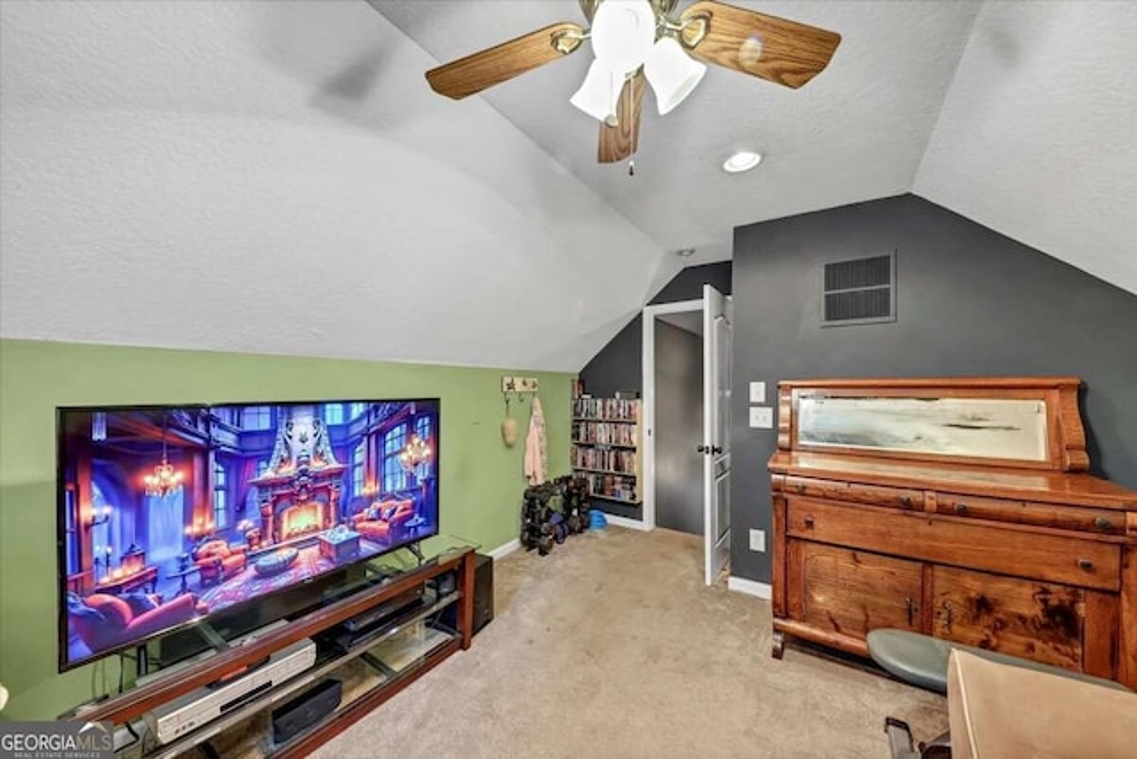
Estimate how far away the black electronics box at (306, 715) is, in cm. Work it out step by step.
Edges: (272, 731), (342, 689)
True size ≈ 29.7 cm
Size in pixels = sqrt((342 - 272)^2 + (731 - 689)^2) = 82 px
Focal length ≈ 410 px
Distance = focal length * true size / size in pixels = 410 * 29.7 / 82 = 148.5 cm
